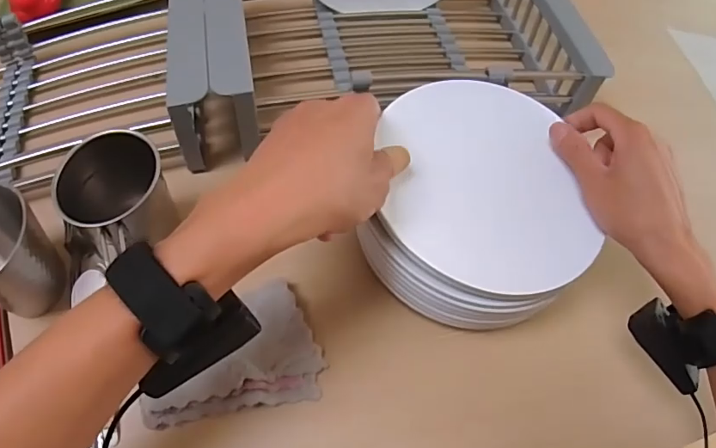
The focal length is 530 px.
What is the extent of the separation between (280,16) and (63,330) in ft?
1.402

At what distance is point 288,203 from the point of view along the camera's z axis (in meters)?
0.238

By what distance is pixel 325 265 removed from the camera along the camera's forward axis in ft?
1.295

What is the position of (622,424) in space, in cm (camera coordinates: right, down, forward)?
(21.5, 14.9, 36.4)

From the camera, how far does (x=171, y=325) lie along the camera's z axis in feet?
0.654

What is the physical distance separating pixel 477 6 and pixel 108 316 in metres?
0.530

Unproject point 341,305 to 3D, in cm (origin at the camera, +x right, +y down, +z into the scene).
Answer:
(-1.2, 5.9, 38.4)

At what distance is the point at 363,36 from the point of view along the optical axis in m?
0.521

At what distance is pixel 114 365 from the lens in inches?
7.76

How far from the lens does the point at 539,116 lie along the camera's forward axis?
377 mm

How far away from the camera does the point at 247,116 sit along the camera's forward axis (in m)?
0.392

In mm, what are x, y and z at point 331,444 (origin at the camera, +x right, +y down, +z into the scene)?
(-17, 148, 335)

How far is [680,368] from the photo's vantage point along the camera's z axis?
1.032 feet

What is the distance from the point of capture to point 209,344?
0.837 feet
